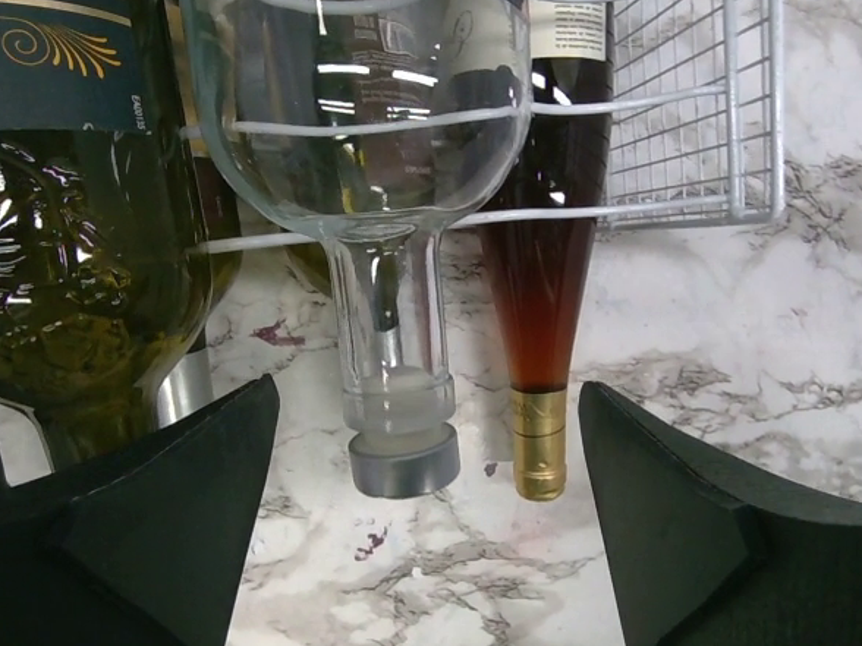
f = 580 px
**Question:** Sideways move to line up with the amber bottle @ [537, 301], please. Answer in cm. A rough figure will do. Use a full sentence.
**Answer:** Measured sideways from the fingers, the position of the amber bottle @ [537, 301] is 5 cm to the right.

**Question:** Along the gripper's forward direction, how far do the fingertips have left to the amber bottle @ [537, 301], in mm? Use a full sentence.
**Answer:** Along the gripper's pointing direction, the amber bottle @ [537, 301] lies ahead of the fingertips by 107 mm.

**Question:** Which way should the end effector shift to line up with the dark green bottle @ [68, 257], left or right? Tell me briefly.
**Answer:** The dark green bottle @ [68, 257] lies to the gripper's left.

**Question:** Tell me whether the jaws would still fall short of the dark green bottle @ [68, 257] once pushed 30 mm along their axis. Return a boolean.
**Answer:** false

